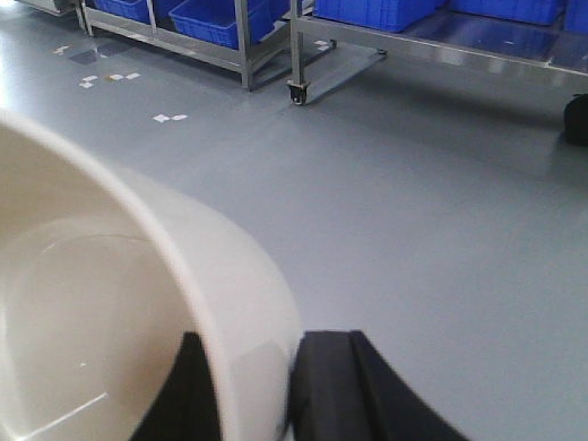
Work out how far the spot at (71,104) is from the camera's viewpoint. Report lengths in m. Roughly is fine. around 2.46 m
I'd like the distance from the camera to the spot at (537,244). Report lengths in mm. around 1623 mm
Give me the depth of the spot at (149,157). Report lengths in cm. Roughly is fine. around 208 cm
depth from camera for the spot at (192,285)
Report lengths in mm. around 100 mm
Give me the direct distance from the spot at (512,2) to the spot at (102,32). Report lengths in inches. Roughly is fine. around 87 in
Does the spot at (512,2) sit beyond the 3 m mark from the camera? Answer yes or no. no
